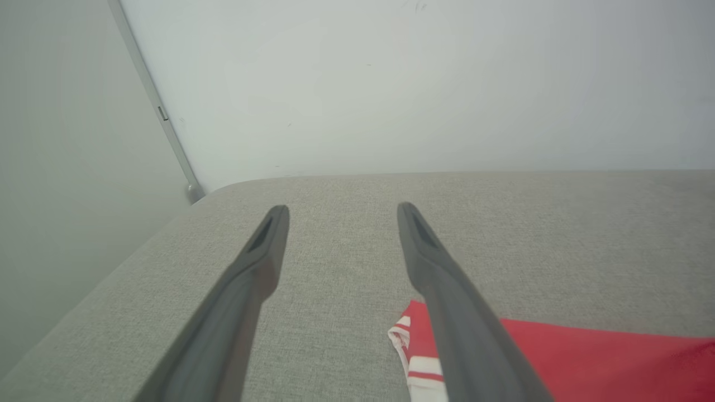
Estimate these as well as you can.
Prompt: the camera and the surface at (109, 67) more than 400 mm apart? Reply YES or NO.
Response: YES

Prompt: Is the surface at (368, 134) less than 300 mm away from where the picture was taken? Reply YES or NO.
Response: NO

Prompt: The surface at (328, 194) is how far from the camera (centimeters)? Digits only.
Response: 42.8

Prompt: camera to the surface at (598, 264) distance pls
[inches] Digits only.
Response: 9.6

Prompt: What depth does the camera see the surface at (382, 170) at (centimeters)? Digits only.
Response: 69.1

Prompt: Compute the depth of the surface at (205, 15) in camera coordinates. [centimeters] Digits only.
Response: 58.8

